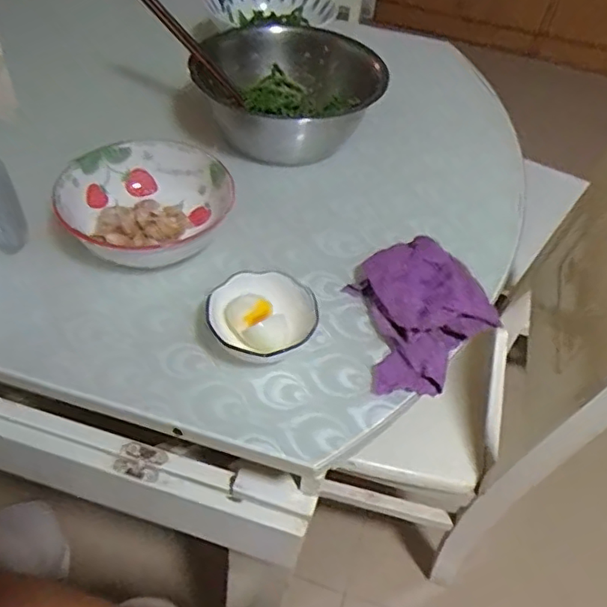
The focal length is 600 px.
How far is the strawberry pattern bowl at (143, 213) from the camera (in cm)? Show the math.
Endpoints: (52, 203), (234, 203)
True size ≈ 19.5 cm
Apparent size = 234 − 52 = 182 px
Depth = focal length × true size ÷ apparent size = 600 × 19.5 ÷ 182 = 64.3 cm
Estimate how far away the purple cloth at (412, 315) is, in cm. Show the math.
Endpoints: (397, 244), (440, 394)
True size ≈ 15.8 cm
Apparent size = √((440 − 397)² + (394 − 244)²) = 156 px
Depth = focal length × true size ÷ apparent size = 600 × 15.8 ÷ 156 = 60.8 cm
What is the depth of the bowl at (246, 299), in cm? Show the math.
Endpoints: (206, 317), (319, 317)
True size ≈ 10.6 cm
Apparent size = 319 − 206 = 113 px
Depth = focal length × true size ÷ apparent size = 600 × 10.6 ÷ 113 = 56.3 cm
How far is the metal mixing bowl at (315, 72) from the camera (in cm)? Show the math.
Endpoints: (189, 74), (389, 74)
True size ≈ 27.4 cm
Apparent size = 389 − 189 = 200 px
Depth = focal length × true size ÷ apparent size = 600 × 27.4 ÷ 200 = 82.2 cm
